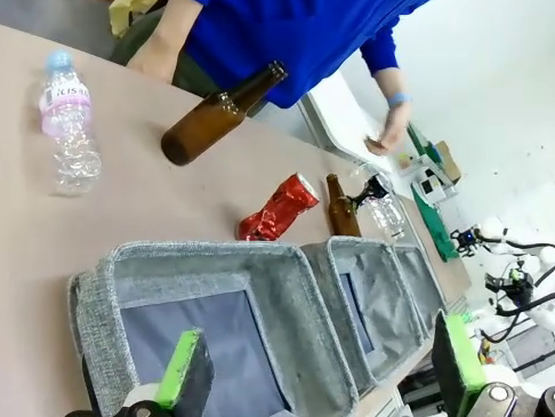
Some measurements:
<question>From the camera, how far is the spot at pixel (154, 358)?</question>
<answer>About 0.360 metres</answer>
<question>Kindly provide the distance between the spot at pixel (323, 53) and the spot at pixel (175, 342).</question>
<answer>About 0.615 metres</answer>
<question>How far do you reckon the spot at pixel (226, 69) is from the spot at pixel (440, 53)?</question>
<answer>About 2.698 metres</answer>
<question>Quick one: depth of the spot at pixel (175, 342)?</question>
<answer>About 0.390 metres</answer>
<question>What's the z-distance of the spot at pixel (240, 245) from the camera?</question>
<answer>About 0.421 metres</answer>
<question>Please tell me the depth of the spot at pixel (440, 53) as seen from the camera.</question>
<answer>About 2.900 metres</answer>
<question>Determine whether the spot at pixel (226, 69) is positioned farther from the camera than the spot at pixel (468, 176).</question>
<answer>No</answer>
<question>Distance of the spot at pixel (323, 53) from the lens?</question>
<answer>About 0.775 metres</answer>
